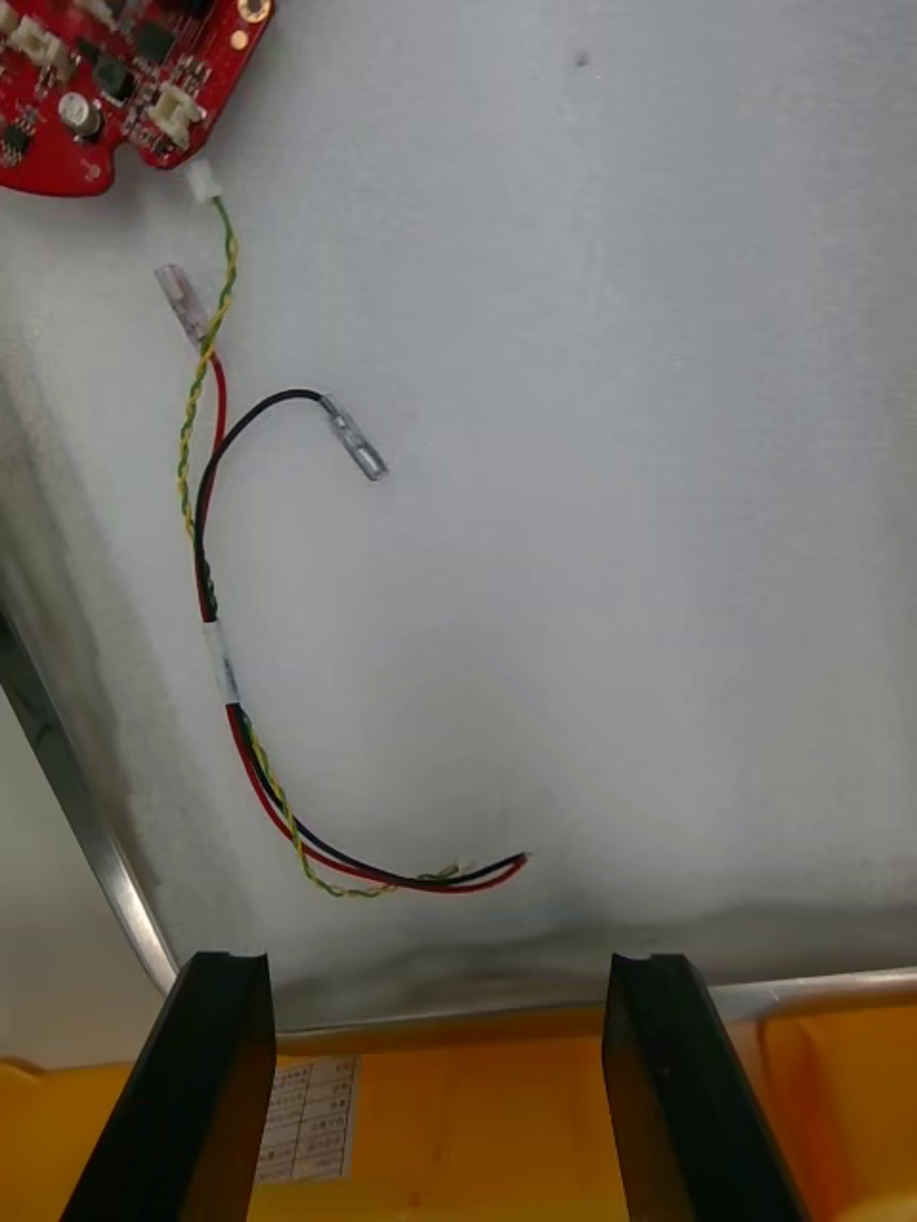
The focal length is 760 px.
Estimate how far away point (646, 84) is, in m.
0.148
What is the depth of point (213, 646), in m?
0.201
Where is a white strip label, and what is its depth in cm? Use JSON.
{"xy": [310, 1121], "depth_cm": 21.4}
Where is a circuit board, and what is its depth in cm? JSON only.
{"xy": [67, 90], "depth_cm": 14.9}
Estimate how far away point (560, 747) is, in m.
0.199
